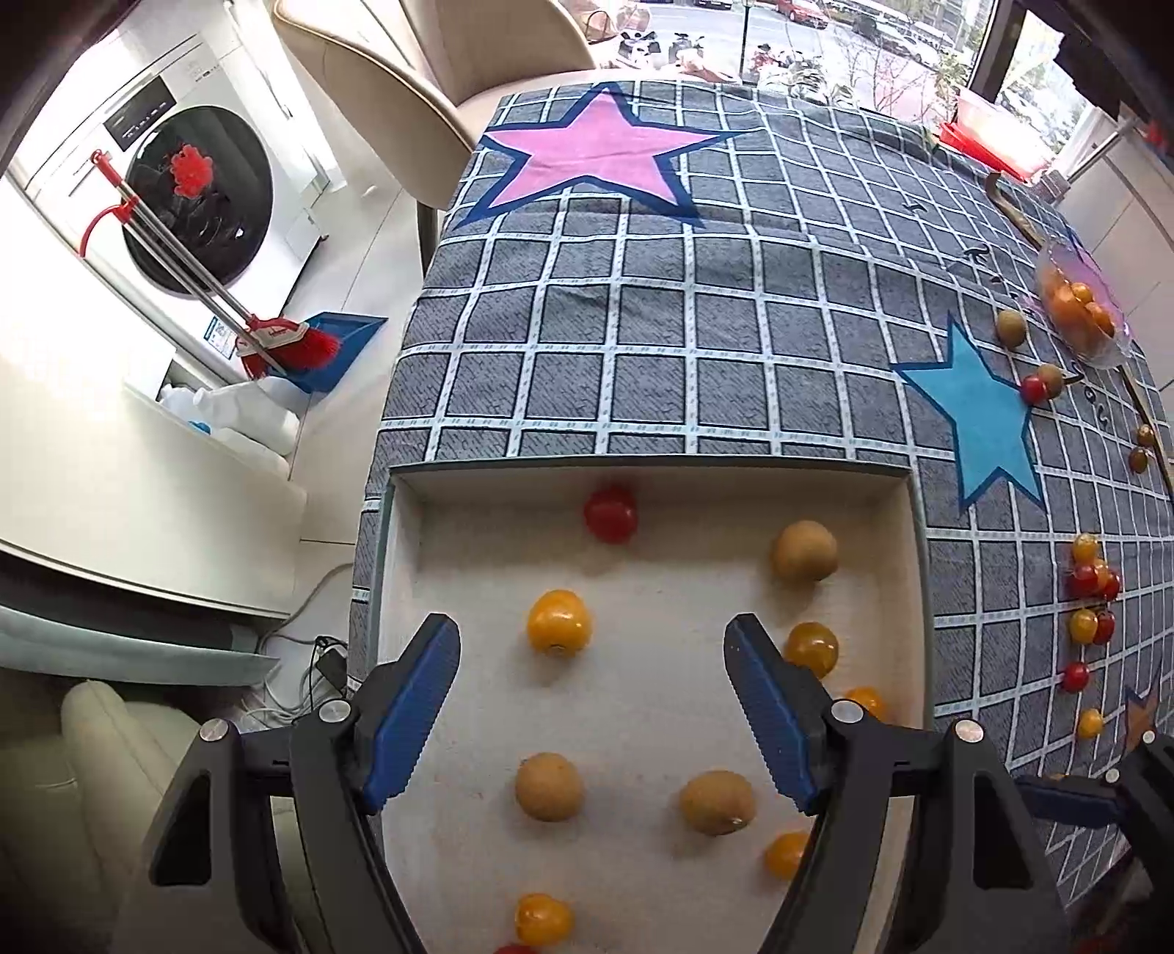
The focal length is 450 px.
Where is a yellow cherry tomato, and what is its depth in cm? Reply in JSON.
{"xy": [558, 621], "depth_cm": 15.5}
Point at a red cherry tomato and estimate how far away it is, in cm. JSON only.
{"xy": [610, 511], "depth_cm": 16.9}
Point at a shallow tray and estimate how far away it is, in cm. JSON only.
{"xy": [660, 470], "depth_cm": 16.4}
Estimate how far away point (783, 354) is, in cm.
20.6
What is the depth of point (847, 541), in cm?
17.5
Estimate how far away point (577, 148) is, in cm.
27.4
